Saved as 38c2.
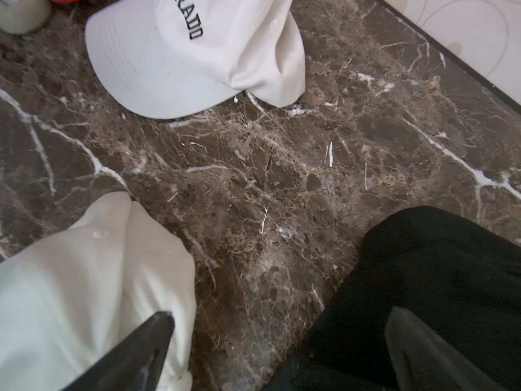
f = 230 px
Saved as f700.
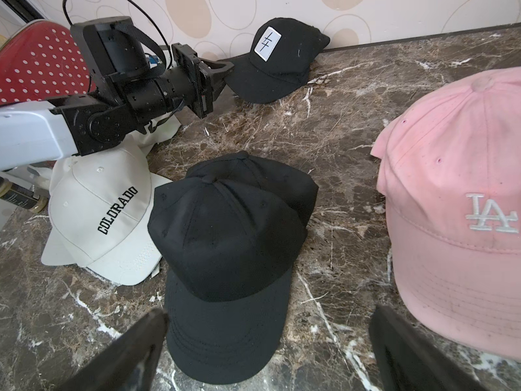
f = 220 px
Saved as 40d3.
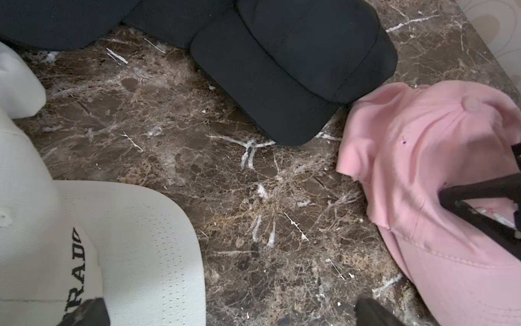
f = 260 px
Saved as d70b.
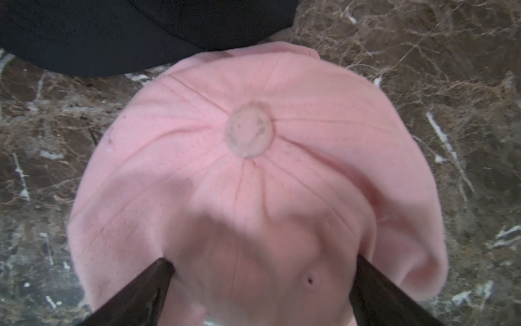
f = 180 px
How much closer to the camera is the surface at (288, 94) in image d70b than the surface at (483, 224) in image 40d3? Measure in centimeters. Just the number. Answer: 15.0
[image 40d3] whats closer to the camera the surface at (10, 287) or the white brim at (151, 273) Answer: surface at (10, 287)
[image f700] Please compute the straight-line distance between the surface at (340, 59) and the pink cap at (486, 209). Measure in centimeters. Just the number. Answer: 35.4
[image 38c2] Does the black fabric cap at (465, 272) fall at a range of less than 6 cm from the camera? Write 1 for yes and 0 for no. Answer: 0
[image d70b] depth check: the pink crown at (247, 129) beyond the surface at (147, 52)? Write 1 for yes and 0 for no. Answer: 0
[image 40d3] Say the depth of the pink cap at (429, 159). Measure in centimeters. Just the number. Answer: 26.3
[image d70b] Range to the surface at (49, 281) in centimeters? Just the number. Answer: 13.8
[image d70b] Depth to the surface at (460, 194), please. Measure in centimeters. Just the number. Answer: 17.1
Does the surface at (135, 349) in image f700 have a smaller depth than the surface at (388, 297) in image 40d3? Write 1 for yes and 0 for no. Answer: 1
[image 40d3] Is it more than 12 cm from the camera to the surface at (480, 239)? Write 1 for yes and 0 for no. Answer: 1
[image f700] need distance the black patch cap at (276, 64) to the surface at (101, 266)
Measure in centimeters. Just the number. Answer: 44.4
